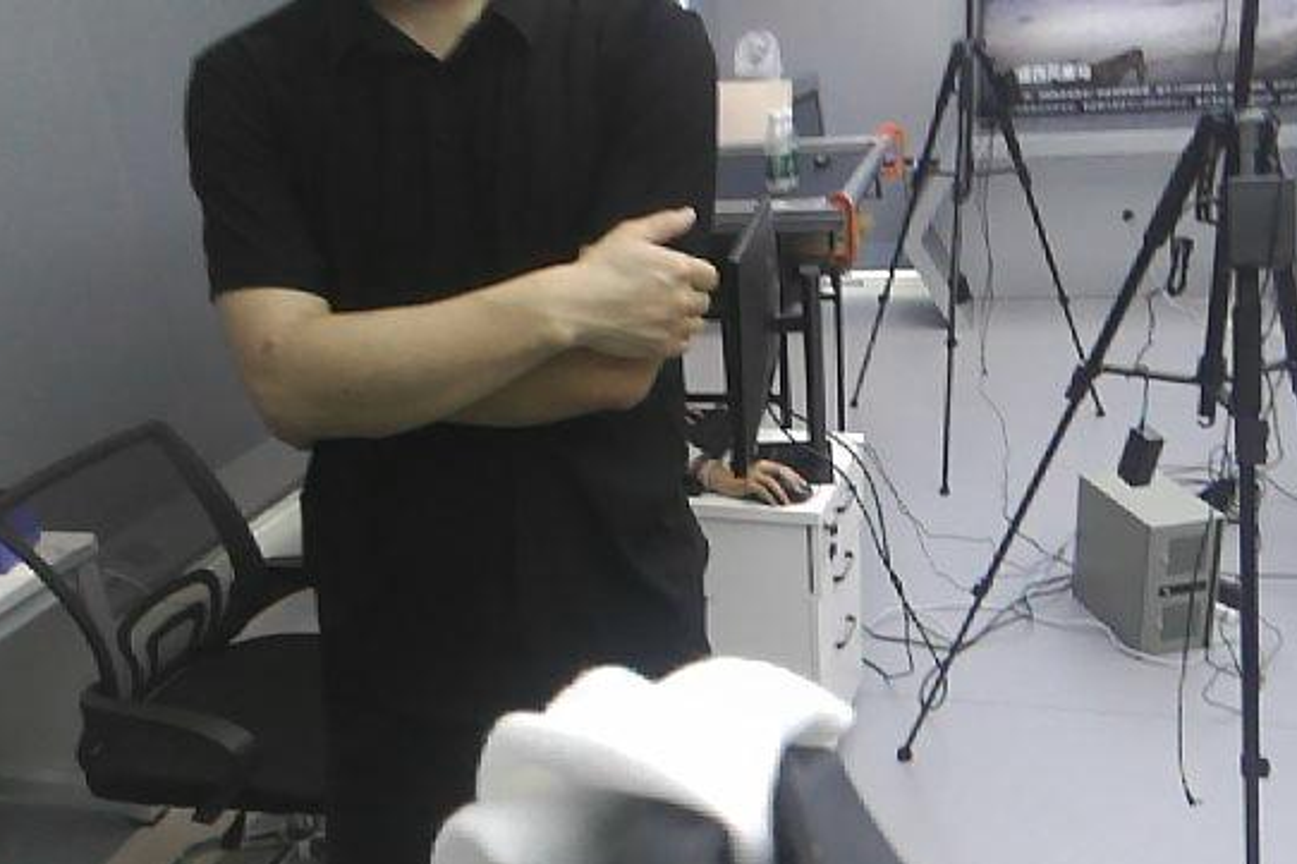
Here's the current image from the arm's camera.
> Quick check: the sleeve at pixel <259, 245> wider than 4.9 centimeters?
Yes
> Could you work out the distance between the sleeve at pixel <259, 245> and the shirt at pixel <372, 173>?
10.7 centimeters
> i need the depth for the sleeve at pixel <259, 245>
95.5 centimeters
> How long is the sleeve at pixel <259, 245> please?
20.0 centimeters
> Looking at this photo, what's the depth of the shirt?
96.0 centimeters
